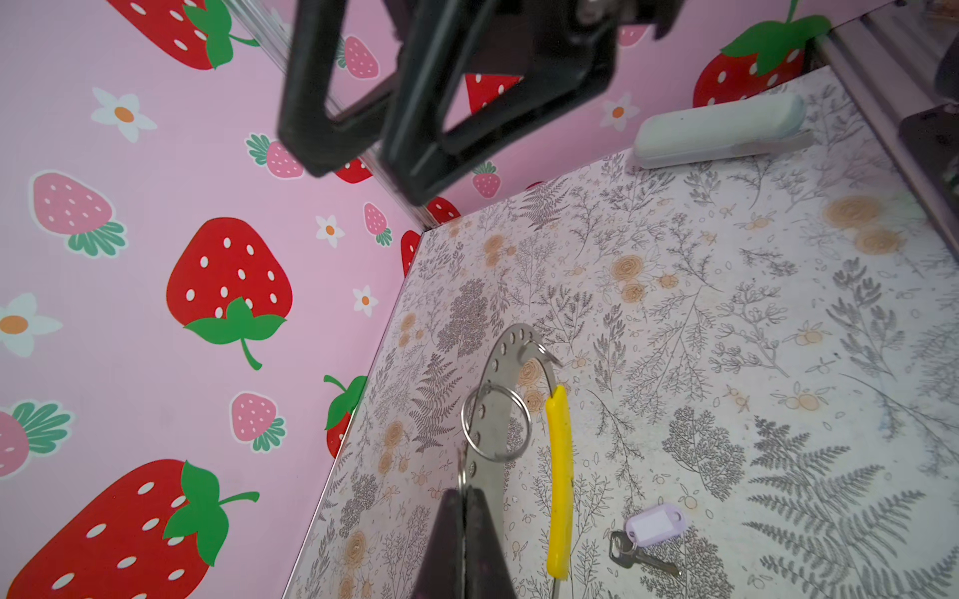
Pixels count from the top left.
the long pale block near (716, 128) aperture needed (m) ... 0.067
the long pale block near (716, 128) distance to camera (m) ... 0.424
